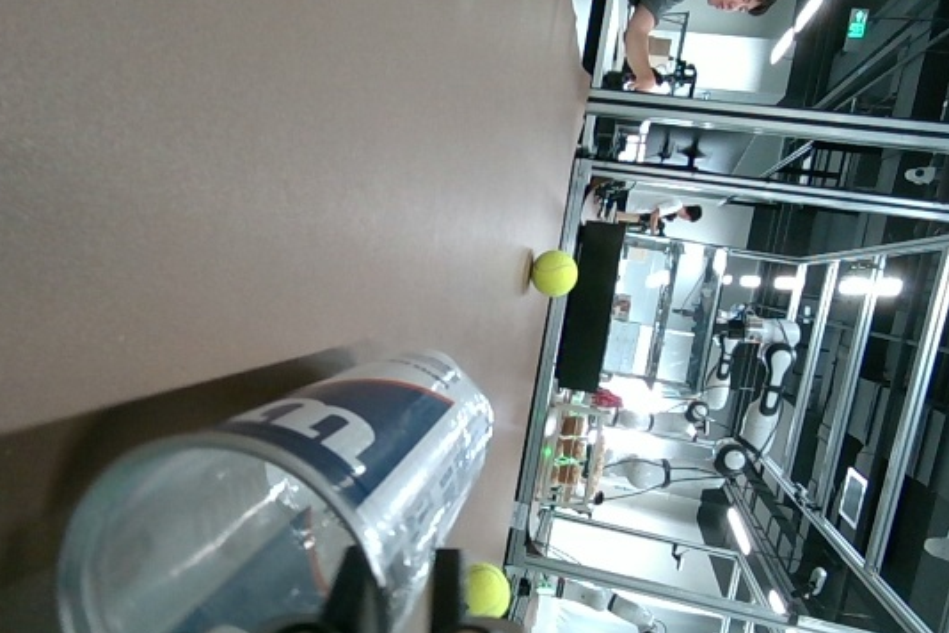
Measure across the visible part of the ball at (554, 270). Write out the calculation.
Real span ≈ 6.4 cm
Opposite edges: (554, 251), (554, 296)
Apparent span = 296 − 251 = 45 px
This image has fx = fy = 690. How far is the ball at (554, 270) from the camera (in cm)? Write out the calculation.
Distance = focal length × real span / apparent span = 690 × 6.4 / 45 = 98.1 cm
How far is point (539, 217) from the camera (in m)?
0.988
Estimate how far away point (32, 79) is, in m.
0.129
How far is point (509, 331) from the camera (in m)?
0.882
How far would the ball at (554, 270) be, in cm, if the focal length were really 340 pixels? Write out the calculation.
Distance = focal length × real span / apparent span = 340 × 6.4 / 45 = 48.4 cm
